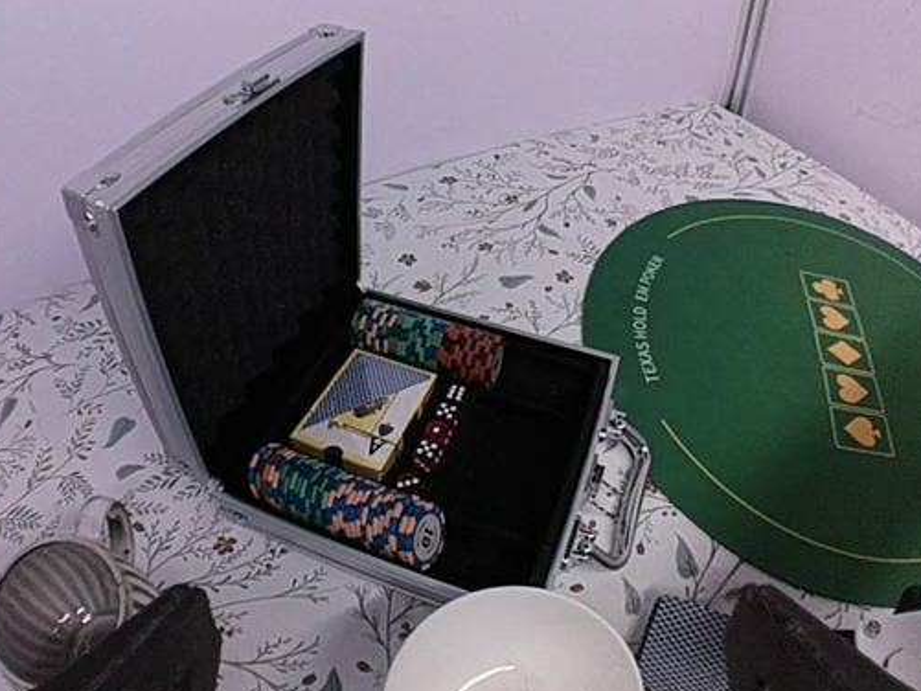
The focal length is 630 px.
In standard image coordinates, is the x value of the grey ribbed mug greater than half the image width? no
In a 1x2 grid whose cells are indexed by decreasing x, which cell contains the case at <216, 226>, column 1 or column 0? column 1
